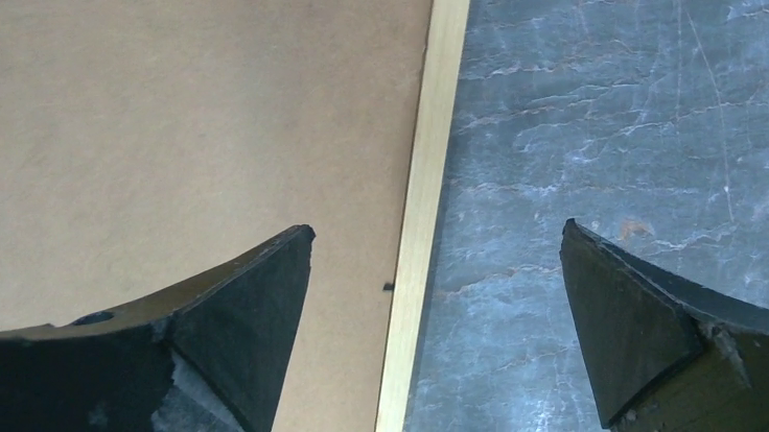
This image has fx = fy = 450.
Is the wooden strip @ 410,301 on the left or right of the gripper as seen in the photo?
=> From what I can see, left.
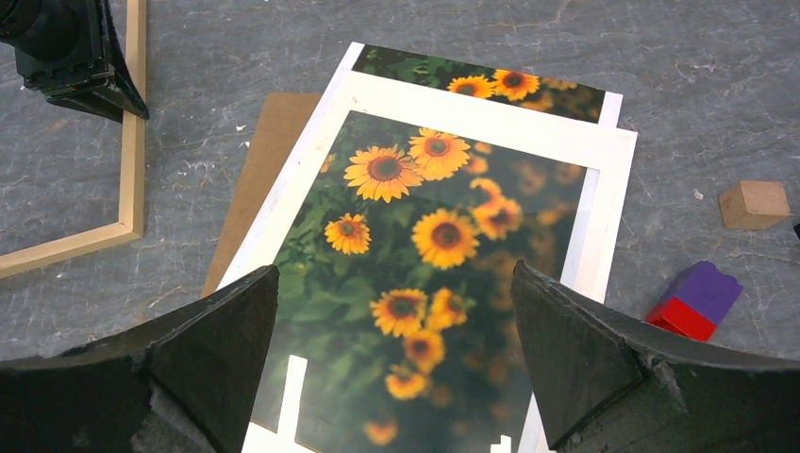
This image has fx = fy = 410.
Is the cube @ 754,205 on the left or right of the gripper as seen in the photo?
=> From what I can see, right.
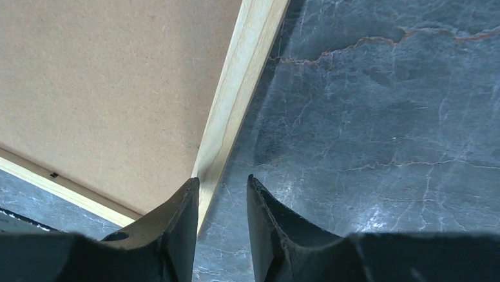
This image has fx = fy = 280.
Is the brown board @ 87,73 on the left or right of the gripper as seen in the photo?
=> From what I can see, left.
